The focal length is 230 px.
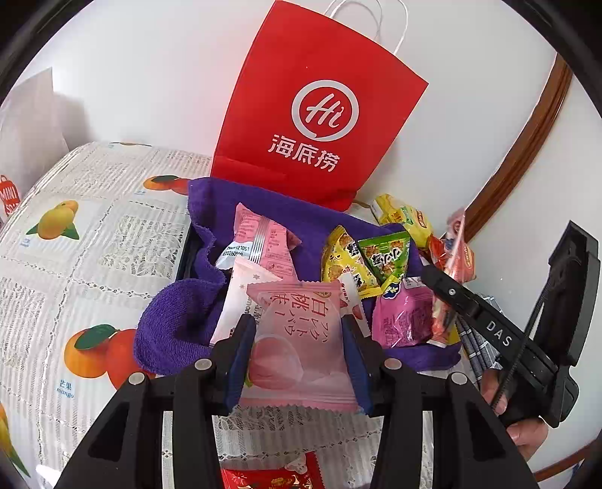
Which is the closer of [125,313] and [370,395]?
[370,395]

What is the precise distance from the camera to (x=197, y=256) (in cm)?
17.1

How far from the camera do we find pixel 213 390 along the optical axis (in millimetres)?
66

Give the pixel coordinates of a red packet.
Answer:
(271, 477)

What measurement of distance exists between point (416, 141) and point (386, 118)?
20.5 cm

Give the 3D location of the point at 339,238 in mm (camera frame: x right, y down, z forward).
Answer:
(42, -23, 226)

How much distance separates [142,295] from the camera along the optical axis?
0.160 meters

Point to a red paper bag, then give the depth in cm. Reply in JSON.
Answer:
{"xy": [316, 124], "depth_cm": 24.9}

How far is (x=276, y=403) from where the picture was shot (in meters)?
0.088

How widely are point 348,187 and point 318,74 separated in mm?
176

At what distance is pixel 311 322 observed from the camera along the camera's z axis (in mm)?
110

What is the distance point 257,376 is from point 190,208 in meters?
0.171

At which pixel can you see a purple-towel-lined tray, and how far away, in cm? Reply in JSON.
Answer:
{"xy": [169, 324], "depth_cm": 12.5}

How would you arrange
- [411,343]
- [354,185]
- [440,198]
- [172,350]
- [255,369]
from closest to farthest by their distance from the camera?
[255,369] → [172,350] → [411,343] → [354,185] → [440,198]

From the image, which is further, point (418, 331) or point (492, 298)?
point (492, 298)

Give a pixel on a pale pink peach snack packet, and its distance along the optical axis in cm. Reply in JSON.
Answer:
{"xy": [297, 338], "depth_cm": 10.4}

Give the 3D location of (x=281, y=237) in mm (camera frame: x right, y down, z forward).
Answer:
(-13, -20, 199)

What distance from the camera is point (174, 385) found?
0.067 m

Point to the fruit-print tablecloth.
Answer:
(75, 263)

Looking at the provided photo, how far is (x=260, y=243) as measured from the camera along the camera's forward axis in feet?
0.635

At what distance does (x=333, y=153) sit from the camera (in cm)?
28.4

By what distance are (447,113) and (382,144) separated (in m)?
0.255
